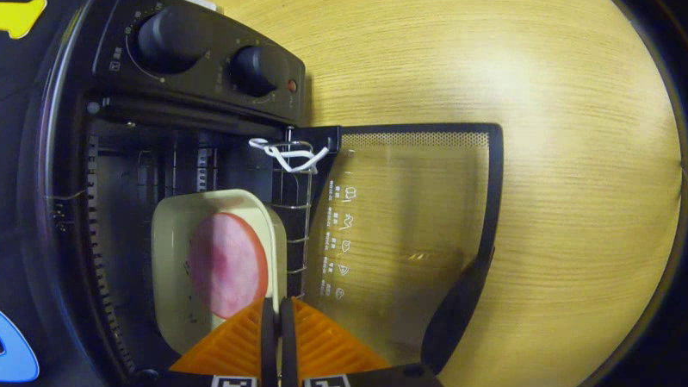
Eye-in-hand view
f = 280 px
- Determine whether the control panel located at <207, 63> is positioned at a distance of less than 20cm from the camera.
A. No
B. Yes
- B
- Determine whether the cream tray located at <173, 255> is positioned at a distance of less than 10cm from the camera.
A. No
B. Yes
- A
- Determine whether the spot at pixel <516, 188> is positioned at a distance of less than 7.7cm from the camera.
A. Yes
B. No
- B
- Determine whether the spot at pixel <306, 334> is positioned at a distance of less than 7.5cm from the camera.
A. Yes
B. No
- B
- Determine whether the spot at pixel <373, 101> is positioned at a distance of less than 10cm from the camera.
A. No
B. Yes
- A
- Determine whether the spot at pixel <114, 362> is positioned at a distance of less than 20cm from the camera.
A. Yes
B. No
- A
